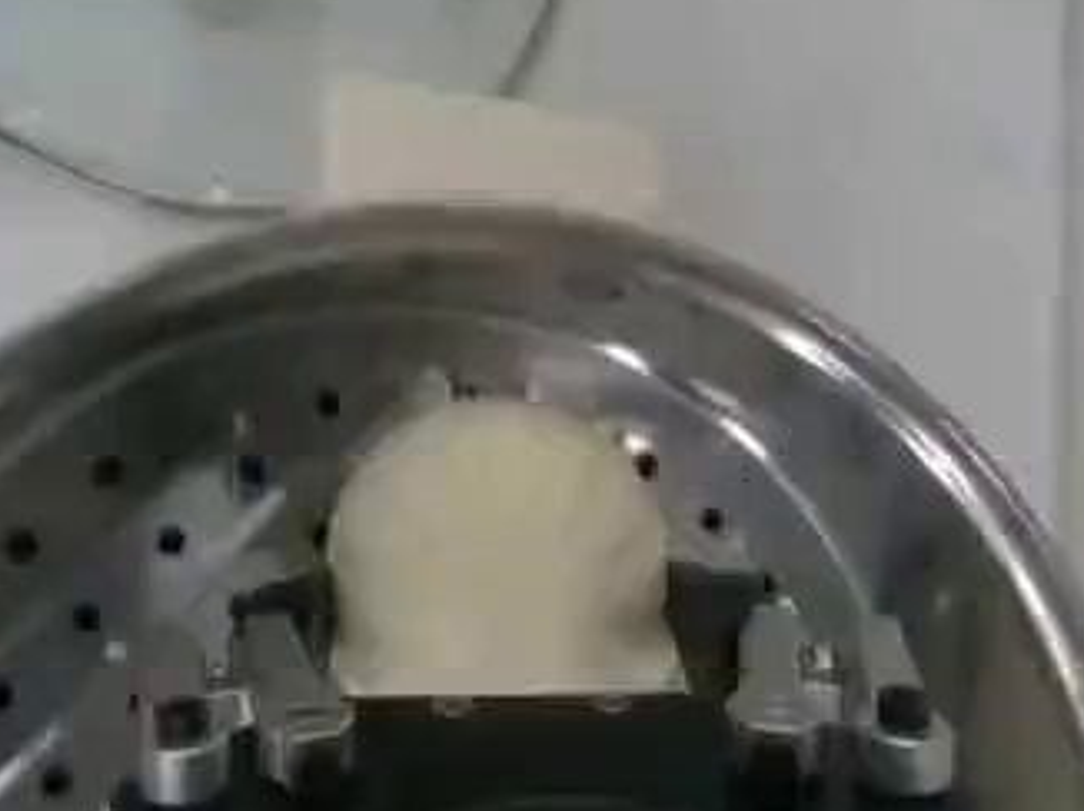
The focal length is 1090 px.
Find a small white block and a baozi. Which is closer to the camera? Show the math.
Small white block: pixel (480, 144), depth: about 22.9 cm
Baozi: pixel (497, 543), depth: about 19.4 cm
Compare the depths: 19.4 < 22.9
Closer to the camera: baozi
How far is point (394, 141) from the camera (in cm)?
22.6
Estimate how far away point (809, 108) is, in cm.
47.9
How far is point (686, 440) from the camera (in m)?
0.272
